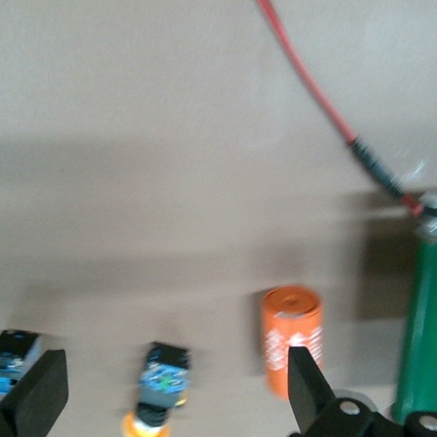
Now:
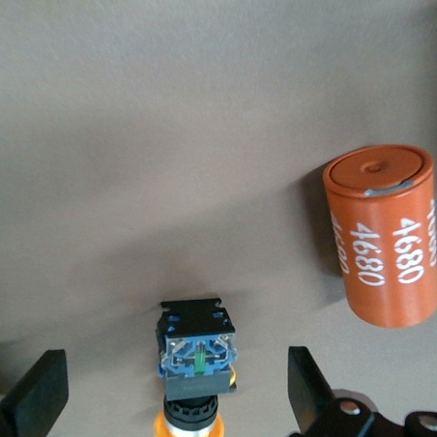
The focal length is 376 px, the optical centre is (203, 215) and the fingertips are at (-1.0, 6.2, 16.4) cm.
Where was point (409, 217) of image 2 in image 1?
[300, 333]
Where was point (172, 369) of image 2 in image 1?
[148, 382]
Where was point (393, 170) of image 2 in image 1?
[298, 305]
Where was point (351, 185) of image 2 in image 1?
[274, 307]
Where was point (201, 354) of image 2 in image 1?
[167, 378]
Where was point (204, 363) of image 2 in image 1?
[167, 384]
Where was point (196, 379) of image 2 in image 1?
[160, 392]
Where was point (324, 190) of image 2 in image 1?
[261, 305]
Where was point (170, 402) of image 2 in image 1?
[140, 403]
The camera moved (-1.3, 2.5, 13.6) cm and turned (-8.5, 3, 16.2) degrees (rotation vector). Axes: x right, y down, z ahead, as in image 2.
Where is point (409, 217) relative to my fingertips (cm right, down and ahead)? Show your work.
Same point in image 1: (300, 333)
Lens distortion: small
With the camera's turn undone = (300, 333) rotated by (8.5, -3, -16.2) degrees = (297, 246)
Parallax in x = 297 − 409 = -112 px
Pixels from centre = 297 − 203 = 94 px
Depth = (focal length × move right − pixels from centre × move ahead) ÷ parallax = (376 × (-1.3) − 94 × 13.6) ÷ (-112) = (-488.8 − 1278.4) ÷ (-112) = -1767.2 ÷ (-112) = 15.8 cm
Right of the camera = (x − centre x) × depth ÷ focal length = (409 − 203) × 15.8 ÷ 376 = 8.7 cm
Down from the camera = (y − centre y) × depth ÷ focal length = (217 − 215) × 15.8 ÷ 376 = 0.1 cm
Offset = (right, down, depth) − fingertips = (8.7, 0.1, 15.8) − (-1.0, 6.2, 16.4) = (9.7, -6.1, -0.6) cm
If I closed now, would that point be between the fingertips? no
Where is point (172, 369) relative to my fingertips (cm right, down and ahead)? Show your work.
Same point in image 1: (148, 382)
Lens distortion: small
With the camera's turn undone = (148, 382) rotated by (8.5, -3, -16.2) degrees = (171, 331)
Parallax in y = 331 − 369 = -38 px
Pixels from centre = 331 − 215 = 116 px
Depth = (focal length × move down − pixels from centre × move ahead) ÷ parallax = (376 × 2.5 − 116 × 13.6) ÷ (-38) = (940 − 1577.6) ÷ (-38) = -637.6 ÷ (-38) = 16.8 cm
Right of the camera = (x − centre x) × depth ÷ focal length = (172 − 203) × 16.8 ÷ 376 = -1.4 cm
Down from the camera = (y − centre y) × depth ÷ focal length = (369 − 215) × 16.8 ÷ 376 = 6.9 cm
Offset = (right, down, depth) − fingertips = (-1.4, 6.9, 16.8) − (-1.0, 6.2, 16.4) = (-0.4, 0.7, 0.4) cm
If I closed now, would that point be between the fingertips? yes
